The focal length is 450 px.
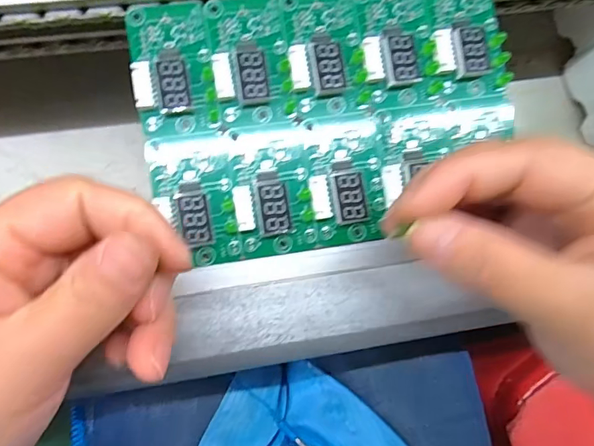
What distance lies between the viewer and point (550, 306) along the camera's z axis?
136mm

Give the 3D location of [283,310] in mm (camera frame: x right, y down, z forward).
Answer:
(-7, 40, 200)

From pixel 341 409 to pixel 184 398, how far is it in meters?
0.127

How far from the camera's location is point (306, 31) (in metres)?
0.224

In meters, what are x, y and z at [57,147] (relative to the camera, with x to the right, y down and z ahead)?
(-0.164, -0.050, 0.303)

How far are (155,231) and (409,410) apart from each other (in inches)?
11.95

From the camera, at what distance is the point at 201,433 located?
0.346 metres

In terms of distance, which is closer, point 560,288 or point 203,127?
point 560,288

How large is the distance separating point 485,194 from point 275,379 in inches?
11.94

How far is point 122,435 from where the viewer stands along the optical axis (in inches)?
13.57

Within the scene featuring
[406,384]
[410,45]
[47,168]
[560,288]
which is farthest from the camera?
[406,384]

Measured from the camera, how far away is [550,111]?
0.386 m

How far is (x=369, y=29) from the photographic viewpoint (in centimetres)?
23.0

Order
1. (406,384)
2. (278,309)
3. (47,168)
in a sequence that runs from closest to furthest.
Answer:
(278,309), (47,168), (406,384)

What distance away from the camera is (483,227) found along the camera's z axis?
14.7cm

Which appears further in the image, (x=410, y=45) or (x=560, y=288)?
(x=410, y=45)

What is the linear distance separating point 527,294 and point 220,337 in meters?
0.123

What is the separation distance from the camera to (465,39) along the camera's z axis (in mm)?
230

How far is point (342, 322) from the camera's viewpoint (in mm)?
205

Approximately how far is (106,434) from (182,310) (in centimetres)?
22.7

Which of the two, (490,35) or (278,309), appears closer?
(278,309)

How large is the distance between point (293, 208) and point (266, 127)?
41 millimetres

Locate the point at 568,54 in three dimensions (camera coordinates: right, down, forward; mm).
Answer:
(210, -129, 363)
